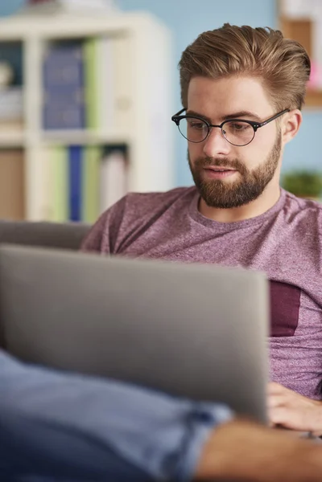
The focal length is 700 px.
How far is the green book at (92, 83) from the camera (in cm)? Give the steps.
Edge pixels: (89, 38), (93, 128)
Physical size ≈ 39.0 cm
Size in the image = √((93 − 89)² + (128 − 38)²) = 90 px
Depth = focal length × physical size ÷ size in the image = 700 × 39.0 ÷ 90 = 303.3 cm
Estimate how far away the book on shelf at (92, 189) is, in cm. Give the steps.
Edge pixels: (92, 146), (90, 223)
Physical size ≈ 33.7 cm
Size in the image = √((92 − 90)² + (223 − 146)²) = 77 px
Depth = focal length × physical size ÷ size in the image = 700 × 33.7 ÷ 77 = 306.4 cm
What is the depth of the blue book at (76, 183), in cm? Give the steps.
Edge pixels: (75, 145), (75, 221)
Physical size ≈ 33.5 cm
Size in the image = 221 − 145 = 76 px
Depth = focal length × physical size ÷ size in the image = 700 × 33.5 ÷ 76 = 308.6 cm
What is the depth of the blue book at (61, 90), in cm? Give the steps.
Edge pixels: (64, 41), (64, 129)
Physical size ≈ 38.1 cm
Size in the image = 129 − 41 = 88 px
Depth = focal length × physical size ÷ size in the image = 700 × 38.1 ÷ 88 = 303.1 cm
